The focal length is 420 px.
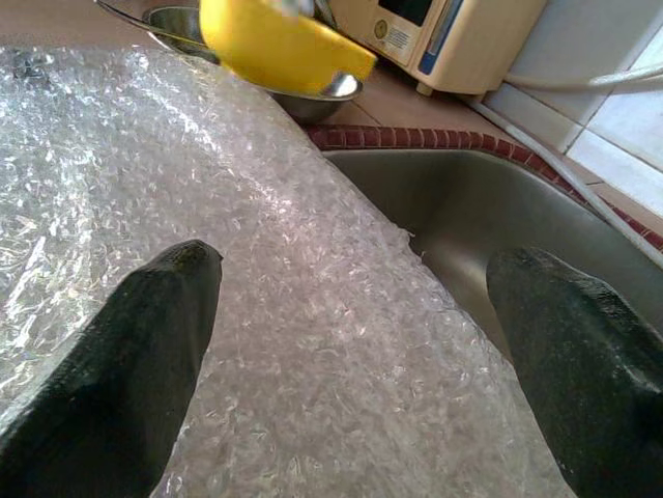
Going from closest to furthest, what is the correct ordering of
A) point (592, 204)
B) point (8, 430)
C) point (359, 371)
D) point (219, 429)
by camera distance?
point (8, 430) → point (219, 429) → point (359, 371) → point (592, 204)

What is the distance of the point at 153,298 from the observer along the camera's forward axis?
71 mm

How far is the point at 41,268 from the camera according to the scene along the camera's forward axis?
11.5 centimetres

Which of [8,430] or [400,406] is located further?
[400,406]

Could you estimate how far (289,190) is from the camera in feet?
0.586

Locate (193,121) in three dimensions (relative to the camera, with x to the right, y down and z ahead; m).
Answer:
(-0.067, -0.057, 0.200)

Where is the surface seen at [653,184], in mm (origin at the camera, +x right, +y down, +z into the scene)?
(342, -59, 435)

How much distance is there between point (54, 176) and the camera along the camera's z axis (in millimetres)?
145

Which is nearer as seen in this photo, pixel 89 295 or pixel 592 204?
pixel 89 295

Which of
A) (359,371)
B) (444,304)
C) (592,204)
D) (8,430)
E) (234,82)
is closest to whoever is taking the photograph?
(8,430)

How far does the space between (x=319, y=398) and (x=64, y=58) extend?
217mm

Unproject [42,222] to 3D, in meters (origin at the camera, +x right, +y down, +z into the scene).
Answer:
(-0.090, -0.005, 0.128)

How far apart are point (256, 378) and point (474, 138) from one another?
1.321ft

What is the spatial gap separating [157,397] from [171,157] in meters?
0.127

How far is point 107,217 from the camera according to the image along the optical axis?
136 mm

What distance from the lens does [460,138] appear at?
0.427 meters

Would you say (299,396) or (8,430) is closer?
(8,430)

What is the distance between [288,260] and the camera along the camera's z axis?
0.478 feet

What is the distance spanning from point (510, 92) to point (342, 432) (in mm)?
550

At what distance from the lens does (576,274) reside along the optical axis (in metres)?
0.074

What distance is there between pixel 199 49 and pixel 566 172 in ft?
1.202

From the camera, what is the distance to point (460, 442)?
10.8cm

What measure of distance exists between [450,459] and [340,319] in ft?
0.162
